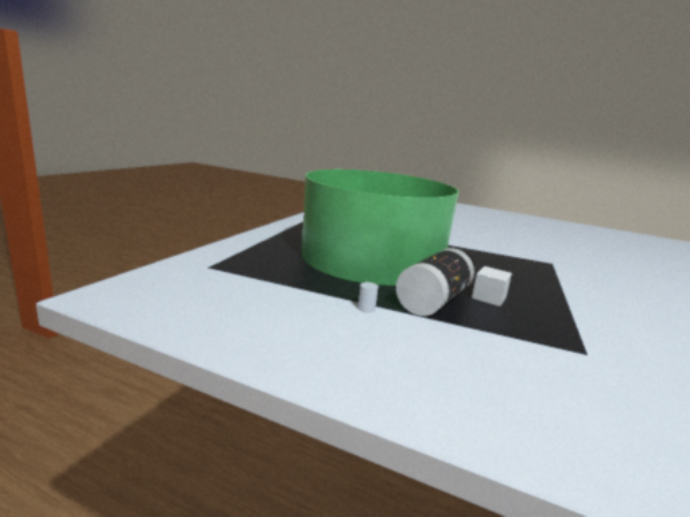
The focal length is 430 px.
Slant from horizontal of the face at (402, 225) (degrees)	89°
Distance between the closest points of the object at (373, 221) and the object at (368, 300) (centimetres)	6.9 centimeters
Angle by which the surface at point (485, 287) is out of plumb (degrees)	0°
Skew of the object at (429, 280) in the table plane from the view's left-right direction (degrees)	55°
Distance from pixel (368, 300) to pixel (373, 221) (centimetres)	11.5 centimeters
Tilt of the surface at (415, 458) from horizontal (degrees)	89°
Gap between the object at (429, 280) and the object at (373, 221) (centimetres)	0.6 centimeters
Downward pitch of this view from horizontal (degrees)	19°
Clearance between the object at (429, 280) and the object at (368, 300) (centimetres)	2.5 centimeters
